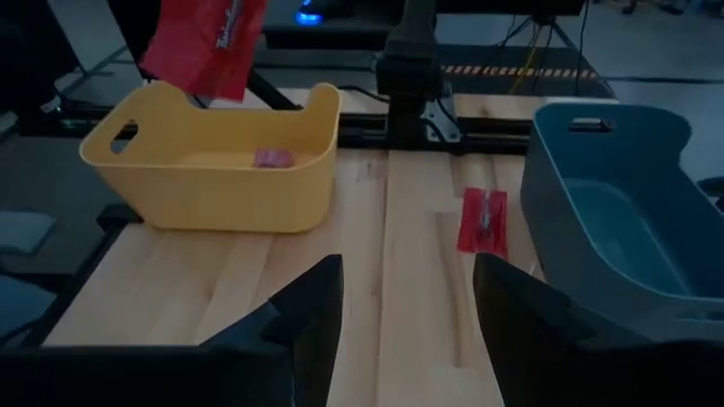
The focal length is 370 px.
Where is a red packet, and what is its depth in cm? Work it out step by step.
Pixel: (483, 235)
Edges: (461, 220), (506, 225)
Apparent size = √((506 - 461)² + (225 - 220)²) = 45 px
True size ≈ 5.7 cm
Distance = focal length × true size / apparent size = 370 × 5.7 / 45 = 46.9 cm
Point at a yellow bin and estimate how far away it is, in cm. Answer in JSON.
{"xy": [182, 174], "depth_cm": 37.1}
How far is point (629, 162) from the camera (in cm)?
48.2
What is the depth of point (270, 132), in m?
0.534
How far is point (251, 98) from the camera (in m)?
0.683
